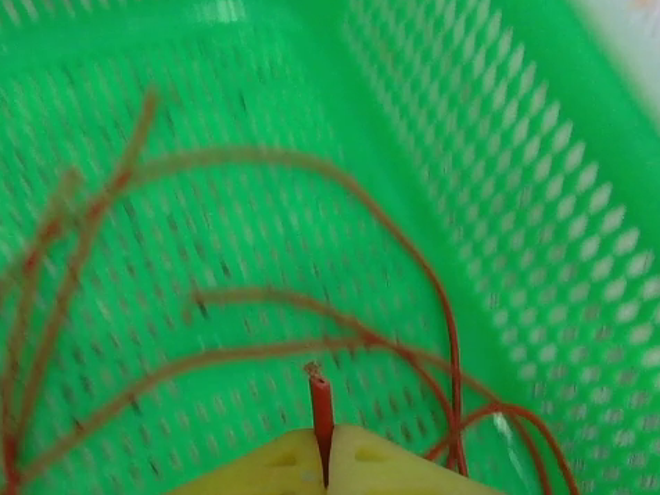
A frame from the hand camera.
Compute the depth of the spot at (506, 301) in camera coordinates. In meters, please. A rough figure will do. 0.20 m, roughly.
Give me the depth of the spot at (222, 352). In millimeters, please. Depth: 197 mm.
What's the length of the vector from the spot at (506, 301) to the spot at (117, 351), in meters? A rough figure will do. My estimate is 0.14 m.
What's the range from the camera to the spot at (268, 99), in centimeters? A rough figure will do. Approximately 24 cm.
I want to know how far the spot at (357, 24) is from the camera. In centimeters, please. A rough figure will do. Around 23 cm.
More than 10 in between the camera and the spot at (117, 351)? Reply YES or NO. NO
